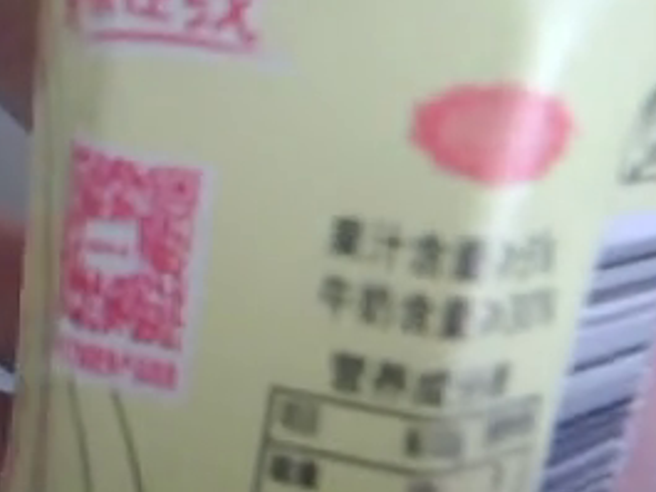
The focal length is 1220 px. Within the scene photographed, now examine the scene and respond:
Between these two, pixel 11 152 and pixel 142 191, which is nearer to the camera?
pixel 142 191

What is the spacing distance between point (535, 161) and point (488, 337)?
0.040 ft

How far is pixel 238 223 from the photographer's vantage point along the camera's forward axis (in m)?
0.080

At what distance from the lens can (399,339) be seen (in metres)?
0.081

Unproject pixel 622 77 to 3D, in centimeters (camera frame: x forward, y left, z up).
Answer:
(8.1, -1.9, 1.1)

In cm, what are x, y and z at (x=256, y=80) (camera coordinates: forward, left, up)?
(7.8, 0.5, 1.0)

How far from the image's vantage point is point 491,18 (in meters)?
0.075

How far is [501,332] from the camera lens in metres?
0.082

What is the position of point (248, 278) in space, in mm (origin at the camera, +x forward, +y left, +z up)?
(81, 5, -2)

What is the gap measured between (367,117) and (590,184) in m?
0.016

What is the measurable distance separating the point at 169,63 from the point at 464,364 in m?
0.028

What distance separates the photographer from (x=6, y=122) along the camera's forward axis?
0.789ft

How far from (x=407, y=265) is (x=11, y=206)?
17.7 centimetres

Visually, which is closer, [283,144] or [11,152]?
[283,144]

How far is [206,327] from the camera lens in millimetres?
82

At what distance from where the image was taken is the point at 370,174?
3.07 inches

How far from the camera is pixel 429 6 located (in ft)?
0.246

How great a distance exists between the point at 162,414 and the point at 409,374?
0.058 feet

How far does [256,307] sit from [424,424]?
0.014 metres

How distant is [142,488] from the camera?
0.282 feet

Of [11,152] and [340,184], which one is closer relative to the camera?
[340,184]
